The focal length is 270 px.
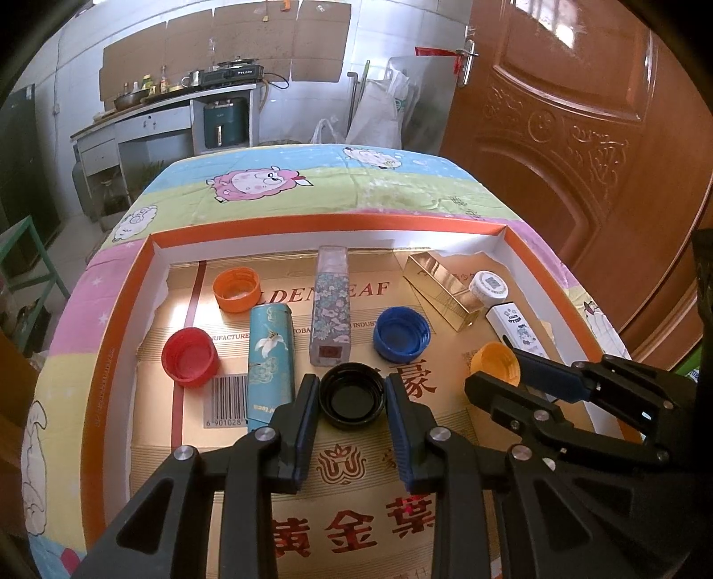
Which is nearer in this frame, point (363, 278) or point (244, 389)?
point (244, 389)

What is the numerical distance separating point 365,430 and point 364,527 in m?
0.046

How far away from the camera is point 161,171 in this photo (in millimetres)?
1245

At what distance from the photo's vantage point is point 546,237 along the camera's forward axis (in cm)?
51.8

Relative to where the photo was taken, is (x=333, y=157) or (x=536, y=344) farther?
(x=333, y=157)

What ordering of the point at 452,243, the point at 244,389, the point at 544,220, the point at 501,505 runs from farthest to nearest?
1. the point at 544,220
2. the point at 452,243
3. the point at 244,389
4. the point at 501,505

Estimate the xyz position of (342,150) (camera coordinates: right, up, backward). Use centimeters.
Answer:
(-2.0, 26.9, -40.1)

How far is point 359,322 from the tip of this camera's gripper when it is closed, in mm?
41

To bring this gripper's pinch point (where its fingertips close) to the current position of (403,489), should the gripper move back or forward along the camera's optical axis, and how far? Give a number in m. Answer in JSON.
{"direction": "back", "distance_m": 0.027}

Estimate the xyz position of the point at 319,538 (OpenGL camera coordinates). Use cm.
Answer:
(-1.5, -9.5, -8.5)

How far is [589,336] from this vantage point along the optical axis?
0.470 ft

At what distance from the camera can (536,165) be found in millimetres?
485

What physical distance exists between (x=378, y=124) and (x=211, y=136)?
914 mm

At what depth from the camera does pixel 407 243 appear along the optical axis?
211 millimetres

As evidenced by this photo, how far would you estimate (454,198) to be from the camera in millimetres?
326

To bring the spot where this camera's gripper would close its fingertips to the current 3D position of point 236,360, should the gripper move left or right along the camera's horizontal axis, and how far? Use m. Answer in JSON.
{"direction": "left", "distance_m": 0.061}

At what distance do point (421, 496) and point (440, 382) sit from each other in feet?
0.201

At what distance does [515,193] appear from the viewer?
0.582 metres

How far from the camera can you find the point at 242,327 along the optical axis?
0.485ft

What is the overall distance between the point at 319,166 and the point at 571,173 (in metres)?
0.534

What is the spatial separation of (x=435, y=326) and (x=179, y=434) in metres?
0.155

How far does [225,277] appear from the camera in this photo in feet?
0.521

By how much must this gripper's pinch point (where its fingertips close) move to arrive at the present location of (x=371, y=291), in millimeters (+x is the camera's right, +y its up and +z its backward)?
(11, 48, -49)

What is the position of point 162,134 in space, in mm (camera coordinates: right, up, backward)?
(-1181, 1091, -1100)

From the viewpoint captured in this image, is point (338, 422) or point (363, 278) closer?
point (338, 422)

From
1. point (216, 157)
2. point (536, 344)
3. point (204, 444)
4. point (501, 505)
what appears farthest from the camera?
point (216, 157)

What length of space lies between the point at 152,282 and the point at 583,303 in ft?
1.296
